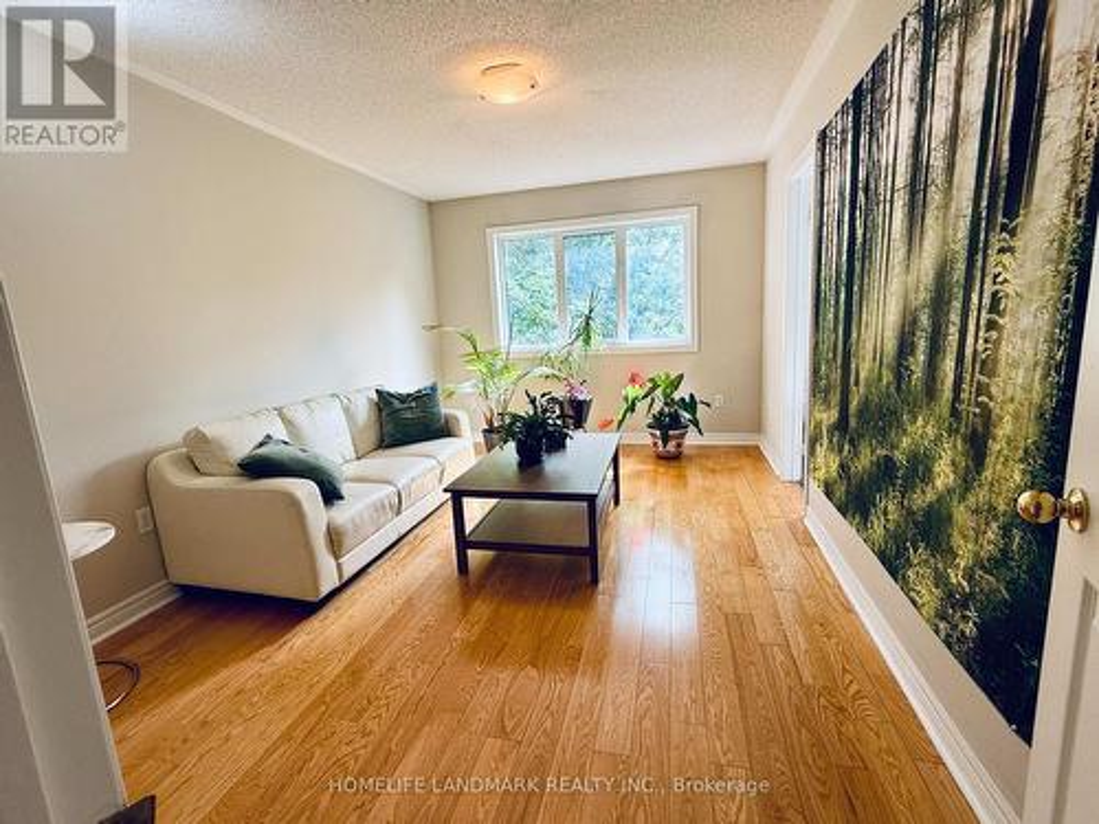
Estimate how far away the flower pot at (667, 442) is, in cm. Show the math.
Endpoints: (648, 433), (687, 433)
Actual size ≈ 32.9 cm
Size in pixels = 687 - 648 = 39 px
Focal length ≈ 520 px
Depth = focal length * actual size / size in pixels = 520 * 32.9 / 39 = 438.7 cm
